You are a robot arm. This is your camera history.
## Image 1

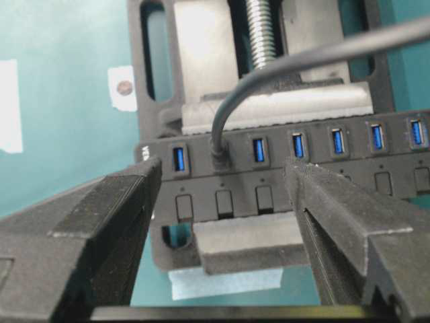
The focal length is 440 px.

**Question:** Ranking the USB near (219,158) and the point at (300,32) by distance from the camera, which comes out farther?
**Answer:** the point at (300,32)

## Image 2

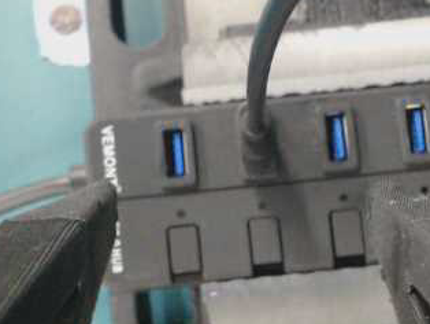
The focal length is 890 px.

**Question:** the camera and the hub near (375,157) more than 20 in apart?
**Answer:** no

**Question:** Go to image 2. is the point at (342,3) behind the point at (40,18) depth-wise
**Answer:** no

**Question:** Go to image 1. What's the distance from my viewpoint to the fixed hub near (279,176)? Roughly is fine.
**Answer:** approx. 9 in

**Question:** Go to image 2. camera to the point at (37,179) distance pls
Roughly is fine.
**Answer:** approx. 11 in

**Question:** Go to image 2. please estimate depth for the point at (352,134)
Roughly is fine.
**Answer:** approx. 9 in

